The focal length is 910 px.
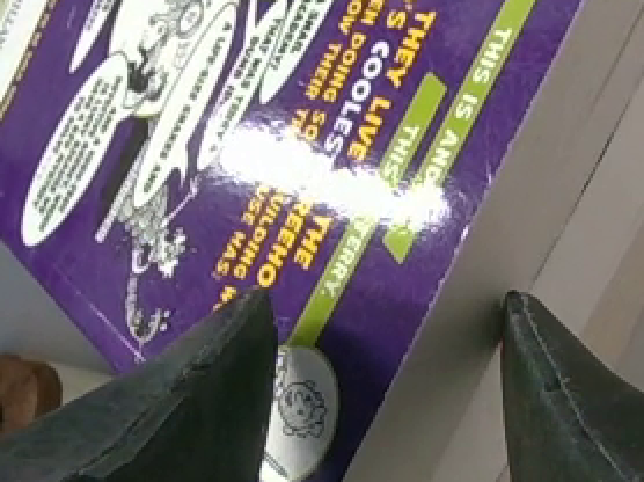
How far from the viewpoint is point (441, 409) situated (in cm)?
15.0

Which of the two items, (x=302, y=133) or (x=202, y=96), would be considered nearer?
(x=302, y=133)

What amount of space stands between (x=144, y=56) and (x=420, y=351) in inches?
4.16

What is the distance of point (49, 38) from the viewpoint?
0.797 feet

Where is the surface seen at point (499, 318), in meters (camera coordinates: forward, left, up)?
(0.150, -0.030, -0.013)

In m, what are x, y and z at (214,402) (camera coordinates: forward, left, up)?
(0.111, 0.012, -0.019)

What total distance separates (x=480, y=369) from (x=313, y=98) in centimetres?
5.7

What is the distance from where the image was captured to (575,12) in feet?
0.429

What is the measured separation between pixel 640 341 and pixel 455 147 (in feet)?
0.243

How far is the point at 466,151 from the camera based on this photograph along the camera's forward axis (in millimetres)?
140

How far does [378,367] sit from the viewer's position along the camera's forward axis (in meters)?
0.143

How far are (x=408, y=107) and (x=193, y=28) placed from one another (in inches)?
2.71

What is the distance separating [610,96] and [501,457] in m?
0.070

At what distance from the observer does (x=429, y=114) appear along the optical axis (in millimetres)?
146

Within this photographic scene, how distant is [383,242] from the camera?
14.7 centimetres

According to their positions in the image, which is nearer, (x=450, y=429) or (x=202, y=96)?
(x=450, y=429)

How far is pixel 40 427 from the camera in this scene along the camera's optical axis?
0.308 feet

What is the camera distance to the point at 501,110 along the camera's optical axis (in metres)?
0.137

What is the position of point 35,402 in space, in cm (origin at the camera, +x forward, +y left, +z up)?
(74.3, 22.2, -12.5)

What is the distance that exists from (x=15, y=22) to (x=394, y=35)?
0.144m
